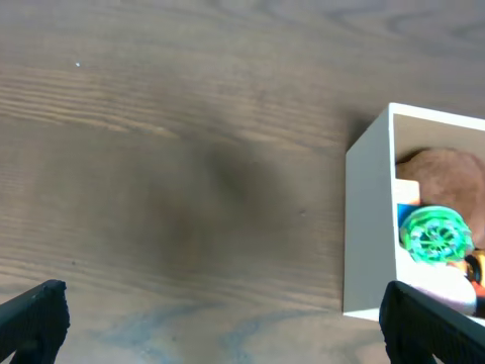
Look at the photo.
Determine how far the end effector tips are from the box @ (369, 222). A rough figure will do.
0.25m
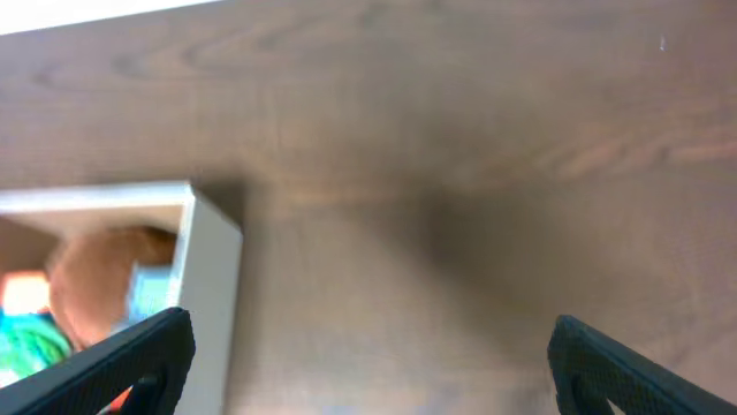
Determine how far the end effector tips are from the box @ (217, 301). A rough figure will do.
0.25m
